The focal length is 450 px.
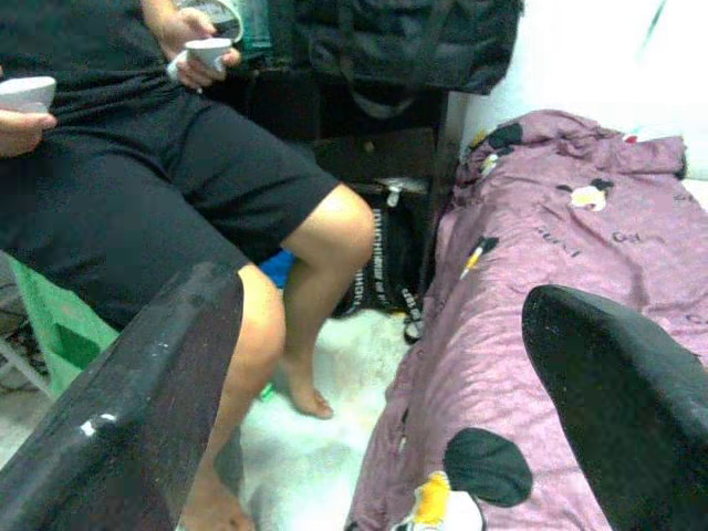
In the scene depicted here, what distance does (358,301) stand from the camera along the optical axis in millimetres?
1225

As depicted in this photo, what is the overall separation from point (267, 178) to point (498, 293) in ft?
1.340

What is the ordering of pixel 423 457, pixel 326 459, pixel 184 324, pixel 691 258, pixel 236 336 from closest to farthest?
pixel 184 324, pixel 236 336, pixel 423 457, pixel 691 258, pixel 326 459

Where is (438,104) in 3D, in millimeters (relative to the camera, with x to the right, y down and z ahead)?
(171, -334, 934)

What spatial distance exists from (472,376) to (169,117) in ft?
1.813

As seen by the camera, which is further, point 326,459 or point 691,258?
point 326,459

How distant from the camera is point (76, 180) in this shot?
50.0 cm

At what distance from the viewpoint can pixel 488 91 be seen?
35.57 inches

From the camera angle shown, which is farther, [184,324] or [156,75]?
[156,75]

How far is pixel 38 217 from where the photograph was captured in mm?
490

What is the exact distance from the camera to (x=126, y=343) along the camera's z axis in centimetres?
6.5

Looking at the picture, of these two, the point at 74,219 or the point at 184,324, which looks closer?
the point at 184,324

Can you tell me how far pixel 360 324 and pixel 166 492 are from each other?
1.203 metres

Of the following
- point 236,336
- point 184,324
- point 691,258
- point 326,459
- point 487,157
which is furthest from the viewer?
point 487,157

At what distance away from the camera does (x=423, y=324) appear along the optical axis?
3.993ft

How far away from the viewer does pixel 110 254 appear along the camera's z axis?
1.596 feet

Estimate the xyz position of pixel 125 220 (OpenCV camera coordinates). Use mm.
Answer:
(-256, -49, 495)

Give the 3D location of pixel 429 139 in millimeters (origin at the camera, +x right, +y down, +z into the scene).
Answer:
(160, -274, 982)

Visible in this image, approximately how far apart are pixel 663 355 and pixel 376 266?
3.679 ft

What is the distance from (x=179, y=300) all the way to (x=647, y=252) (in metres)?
0.919

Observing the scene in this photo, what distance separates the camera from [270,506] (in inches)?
33.49

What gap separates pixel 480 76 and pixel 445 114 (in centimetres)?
10.1

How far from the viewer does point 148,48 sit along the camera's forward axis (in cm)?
64.3
